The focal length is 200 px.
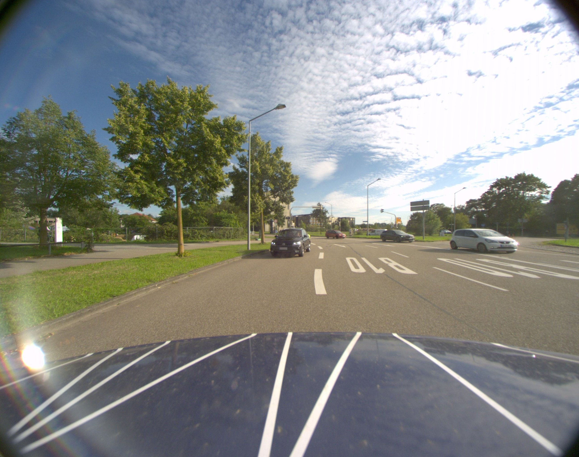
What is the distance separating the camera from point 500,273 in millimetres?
7202

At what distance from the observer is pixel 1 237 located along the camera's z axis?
72.6 feet

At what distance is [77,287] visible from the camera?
574cm

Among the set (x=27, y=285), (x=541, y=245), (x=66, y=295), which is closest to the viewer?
(x=66, y=295)

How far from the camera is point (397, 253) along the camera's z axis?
44.1 feet

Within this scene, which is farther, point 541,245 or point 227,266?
point 541,245

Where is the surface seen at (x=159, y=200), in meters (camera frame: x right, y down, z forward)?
(-5.43, -1.26, 8.43)

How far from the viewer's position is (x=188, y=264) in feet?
30.3

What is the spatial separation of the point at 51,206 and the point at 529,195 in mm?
110054

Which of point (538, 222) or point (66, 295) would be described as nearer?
point (66, 295)

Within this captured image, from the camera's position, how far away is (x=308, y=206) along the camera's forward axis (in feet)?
111

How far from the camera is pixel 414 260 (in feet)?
33.5

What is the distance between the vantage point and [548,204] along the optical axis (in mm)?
51423

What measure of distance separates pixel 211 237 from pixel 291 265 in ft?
74.7

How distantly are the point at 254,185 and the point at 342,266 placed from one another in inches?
466

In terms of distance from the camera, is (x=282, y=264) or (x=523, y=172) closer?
(x=282, y=264)

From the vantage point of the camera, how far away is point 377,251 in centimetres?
1480

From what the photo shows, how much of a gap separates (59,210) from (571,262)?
25.4 metres

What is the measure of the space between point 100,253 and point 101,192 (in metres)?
3.86

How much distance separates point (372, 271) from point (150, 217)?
89.3 metres

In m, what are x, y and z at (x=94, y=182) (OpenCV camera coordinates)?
(-11.42, -2.80, 11.85)

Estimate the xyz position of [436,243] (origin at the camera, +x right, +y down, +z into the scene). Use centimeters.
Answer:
(1592, 134, 2225)

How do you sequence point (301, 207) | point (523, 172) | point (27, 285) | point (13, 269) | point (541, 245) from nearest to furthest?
point (27, 285) < point (13, 269) < point (541, 245) < point (301, 207) < point (523, 172)
